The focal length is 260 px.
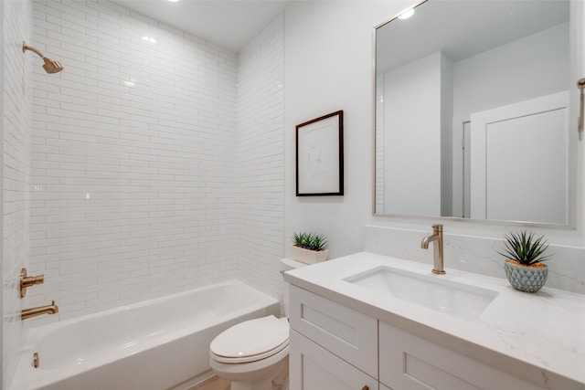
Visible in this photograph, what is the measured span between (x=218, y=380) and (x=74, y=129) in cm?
213

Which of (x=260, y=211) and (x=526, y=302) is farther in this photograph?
(x=260, y=211)

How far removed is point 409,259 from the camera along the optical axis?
129 centimetres

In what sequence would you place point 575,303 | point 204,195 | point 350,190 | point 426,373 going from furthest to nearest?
point 204,195 > point 350,190 > point 575,303 > point 426,373

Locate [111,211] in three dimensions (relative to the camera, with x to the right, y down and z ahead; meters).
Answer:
(-1.46, 0.13, 2.06)

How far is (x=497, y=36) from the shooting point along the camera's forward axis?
41.4 inches

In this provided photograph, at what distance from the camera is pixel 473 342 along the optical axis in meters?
0.58

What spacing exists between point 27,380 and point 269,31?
2.86 m

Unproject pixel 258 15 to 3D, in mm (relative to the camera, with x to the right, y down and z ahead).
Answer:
(-297, -1551, 2211)

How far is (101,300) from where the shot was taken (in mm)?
2010

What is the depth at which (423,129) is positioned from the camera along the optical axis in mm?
1294

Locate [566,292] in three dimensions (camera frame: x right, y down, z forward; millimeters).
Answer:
(932, 333, 869)

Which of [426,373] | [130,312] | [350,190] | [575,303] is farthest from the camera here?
[130,312]

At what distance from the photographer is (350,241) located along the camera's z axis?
1.63 metres

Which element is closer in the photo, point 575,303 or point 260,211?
point 575,303

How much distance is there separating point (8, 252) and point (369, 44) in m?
2.04

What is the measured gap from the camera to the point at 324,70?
70.9 inches

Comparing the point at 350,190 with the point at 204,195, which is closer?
the point at 350,190

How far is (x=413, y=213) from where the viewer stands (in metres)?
1.31

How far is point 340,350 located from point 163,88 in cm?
246

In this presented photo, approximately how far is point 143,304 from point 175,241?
0.56m

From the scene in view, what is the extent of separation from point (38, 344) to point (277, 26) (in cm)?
291

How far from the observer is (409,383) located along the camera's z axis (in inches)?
27.4
